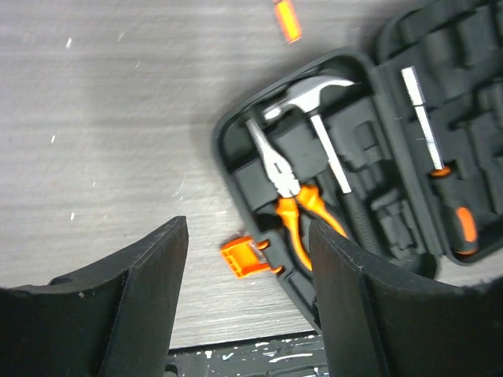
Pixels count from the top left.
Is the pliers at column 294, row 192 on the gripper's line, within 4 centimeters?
no

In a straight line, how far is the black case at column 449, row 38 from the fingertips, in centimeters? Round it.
25 centimeters

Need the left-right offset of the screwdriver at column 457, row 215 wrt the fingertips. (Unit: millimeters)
195 millimeters to the right

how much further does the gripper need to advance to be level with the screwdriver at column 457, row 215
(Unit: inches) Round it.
3 inches

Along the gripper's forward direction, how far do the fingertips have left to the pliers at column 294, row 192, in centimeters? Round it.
8 centimeters

